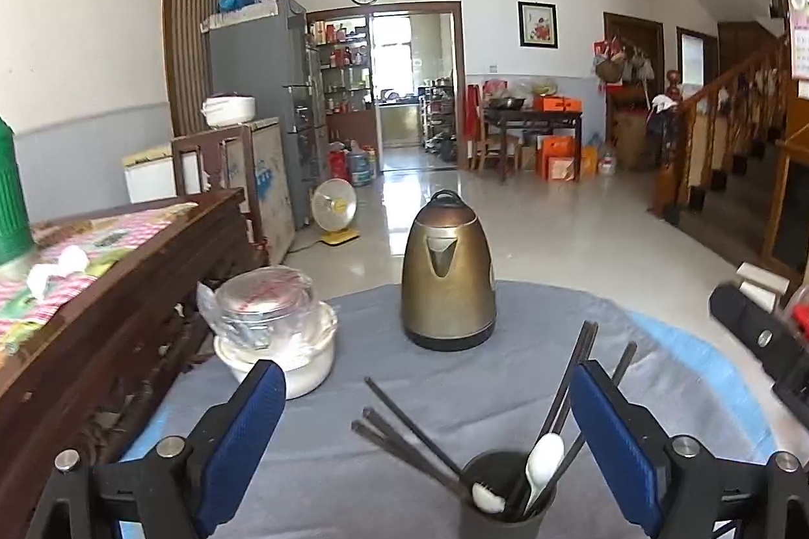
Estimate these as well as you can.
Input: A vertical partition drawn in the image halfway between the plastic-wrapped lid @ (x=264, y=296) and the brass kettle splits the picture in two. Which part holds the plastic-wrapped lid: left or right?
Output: Left
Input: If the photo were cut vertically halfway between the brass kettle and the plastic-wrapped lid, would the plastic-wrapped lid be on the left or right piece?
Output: Left
